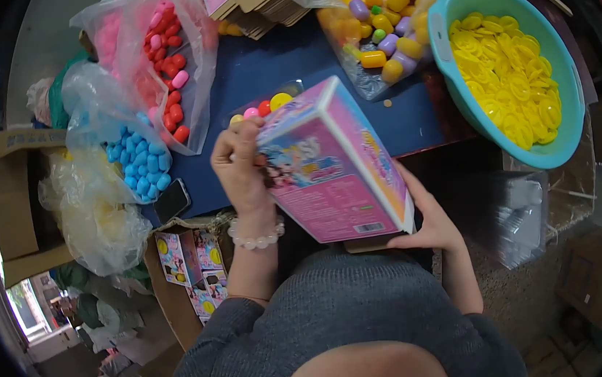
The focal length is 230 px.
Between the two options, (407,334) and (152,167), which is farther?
(152,167)

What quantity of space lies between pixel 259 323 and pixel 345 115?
25.0 centimetres

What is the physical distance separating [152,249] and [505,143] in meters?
0.896

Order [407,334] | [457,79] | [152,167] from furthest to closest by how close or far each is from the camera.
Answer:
[152,167], [457,79], [407,334]

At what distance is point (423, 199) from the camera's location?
10.85 inches

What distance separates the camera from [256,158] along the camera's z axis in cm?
22.6

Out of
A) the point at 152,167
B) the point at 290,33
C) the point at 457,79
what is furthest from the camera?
the point at 152,167

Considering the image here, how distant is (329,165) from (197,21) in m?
0.435

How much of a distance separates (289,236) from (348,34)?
0.450 m

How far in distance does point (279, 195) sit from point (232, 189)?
2.23 inches

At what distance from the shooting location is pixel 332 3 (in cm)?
26.7

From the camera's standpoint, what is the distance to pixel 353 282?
0.826 feet

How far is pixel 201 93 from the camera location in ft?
1.365

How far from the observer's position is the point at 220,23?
0.400 m

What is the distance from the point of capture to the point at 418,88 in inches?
13.45

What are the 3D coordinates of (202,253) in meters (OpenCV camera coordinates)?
(-0.319, 0.210, 0.656)

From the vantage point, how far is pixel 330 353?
0.176 meters

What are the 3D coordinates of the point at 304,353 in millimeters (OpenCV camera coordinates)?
(1, 164, 181)

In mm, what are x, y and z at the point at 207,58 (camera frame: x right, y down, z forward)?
(-202, -271, 389)

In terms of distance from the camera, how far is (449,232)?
0.871 feet

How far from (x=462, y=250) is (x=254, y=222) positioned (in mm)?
305
